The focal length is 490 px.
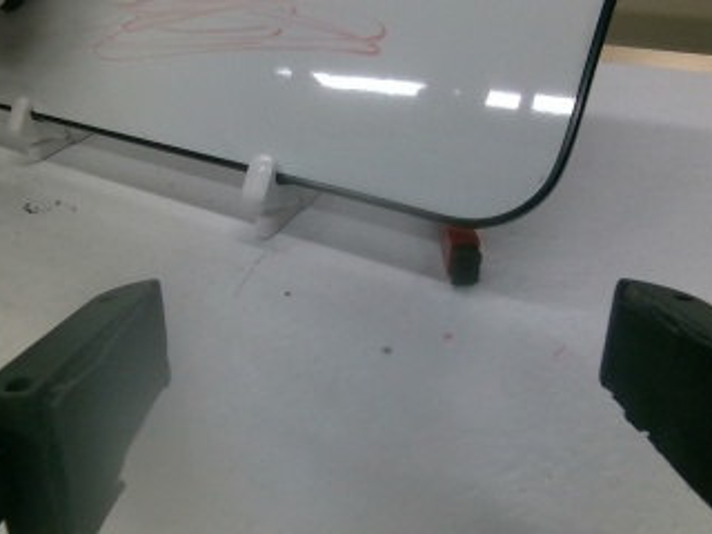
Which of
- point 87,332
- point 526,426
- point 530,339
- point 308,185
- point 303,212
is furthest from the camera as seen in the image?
point 303,212

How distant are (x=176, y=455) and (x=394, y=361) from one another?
0.243 ft

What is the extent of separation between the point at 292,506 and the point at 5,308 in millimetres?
146

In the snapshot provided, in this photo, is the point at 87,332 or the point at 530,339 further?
the point at 530,339

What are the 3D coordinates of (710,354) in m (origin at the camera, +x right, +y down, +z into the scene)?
(0.050, 0.012, 0.070)

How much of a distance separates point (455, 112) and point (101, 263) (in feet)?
0.52

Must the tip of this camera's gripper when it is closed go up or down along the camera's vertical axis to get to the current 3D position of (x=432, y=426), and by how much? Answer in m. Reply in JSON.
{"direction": "down", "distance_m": 0.041}

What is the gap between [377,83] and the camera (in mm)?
186

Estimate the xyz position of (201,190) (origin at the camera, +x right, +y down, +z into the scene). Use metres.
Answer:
(-0.079, -0.039, 0.246)

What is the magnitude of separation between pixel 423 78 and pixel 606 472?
0.14 m

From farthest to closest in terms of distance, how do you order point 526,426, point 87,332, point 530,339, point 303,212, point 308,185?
point 303,212 > point 308,185 > point 530,339 > point 526,426 > point 87,332

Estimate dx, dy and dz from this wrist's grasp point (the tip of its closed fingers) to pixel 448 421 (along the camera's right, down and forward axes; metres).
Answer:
(0.023, 0.040, 0.035)

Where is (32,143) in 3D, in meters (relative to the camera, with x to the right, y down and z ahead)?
(-0.192, -0.073, 0.278)

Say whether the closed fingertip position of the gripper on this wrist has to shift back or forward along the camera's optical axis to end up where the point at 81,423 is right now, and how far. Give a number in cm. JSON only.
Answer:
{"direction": "back", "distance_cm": 5.1}

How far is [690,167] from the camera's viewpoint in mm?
239

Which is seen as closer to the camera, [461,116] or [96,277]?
[461,116]

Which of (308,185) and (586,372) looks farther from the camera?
(308,185)

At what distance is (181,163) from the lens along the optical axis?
26.5 centimetres

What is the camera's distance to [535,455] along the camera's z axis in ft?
0.45

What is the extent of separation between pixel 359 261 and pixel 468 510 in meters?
0.10

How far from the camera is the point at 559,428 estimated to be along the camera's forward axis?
14.4 centimetres

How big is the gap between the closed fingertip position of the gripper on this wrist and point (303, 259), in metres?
0.10

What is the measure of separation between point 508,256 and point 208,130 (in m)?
0.14

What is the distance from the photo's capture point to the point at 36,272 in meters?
0.20

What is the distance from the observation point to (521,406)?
150 mm

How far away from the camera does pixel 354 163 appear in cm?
18.9

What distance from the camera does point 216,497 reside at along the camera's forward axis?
0.13 metres
